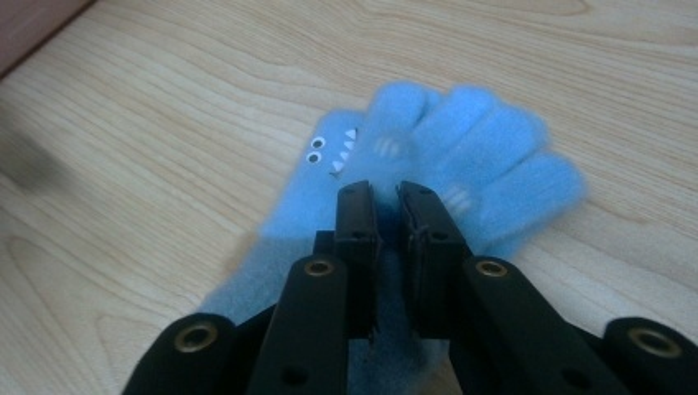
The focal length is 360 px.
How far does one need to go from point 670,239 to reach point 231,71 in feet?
0.618

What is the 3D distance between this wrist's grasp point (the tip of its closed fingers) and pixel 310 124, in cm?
6.2

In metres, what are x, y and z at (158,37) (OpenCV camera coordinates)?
(-0.101, -0.086, 0.190)

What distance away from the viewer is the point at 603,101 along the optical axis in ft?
0.468

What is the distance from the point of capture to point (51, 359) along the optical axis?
4.93 inches

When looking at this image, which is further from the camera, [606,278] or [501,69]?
[501,69]

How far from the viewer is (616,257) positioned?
4.63 inches

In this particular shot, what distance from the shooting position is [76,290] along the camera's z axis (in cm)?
13.5

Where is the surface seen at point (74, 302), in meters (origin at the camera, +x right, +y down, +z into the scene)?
(-0.103, 0.039, 0.133)

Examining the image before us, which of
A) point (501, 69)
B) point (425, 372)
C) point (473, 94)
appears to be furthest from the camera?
point (501, 69)

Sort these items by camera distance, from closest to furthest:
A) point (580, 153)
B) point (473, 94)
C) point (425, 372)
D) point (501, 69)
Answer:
point (425, 372), point (473, 94), point (580, 153), point (501, 69)

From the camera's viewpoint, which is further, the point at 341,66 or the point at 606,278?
the point at 341,66

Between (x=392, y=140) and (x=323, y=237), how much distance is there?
3.6cm

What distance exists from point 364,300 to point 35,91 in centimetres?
21.1

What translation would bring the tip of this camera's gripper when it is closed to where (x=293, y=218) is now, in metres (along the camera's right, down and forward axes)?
(-0.023, -0.001, -0.016)

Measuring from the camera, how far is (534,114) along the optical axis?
14.4 centimetres

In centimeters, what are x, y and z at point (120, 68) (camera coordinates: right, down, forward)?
(-11.7, -6.6, 18.3)

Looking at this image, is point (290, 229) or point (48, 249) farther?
point (48, 249)

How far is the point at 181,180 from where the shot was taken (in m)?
0.150

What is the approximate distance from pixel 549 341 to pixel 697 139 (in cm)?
13.5

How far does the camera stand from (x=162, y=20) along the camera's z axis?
7.69 inches

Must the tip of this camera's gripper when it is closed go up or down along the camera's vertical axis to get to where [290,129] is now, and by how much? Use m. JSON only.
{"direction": "up", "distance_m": 0.036}

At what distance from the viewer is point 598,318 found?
0.111 metres

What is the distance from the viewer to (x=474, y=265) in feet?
0.229

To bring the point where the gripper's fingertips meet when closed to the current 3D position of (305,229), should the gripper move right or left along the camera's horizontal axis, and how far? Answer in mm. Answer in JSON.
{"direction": "left", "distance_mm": 20}

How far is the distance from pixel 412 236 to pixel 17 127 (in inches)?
8.04
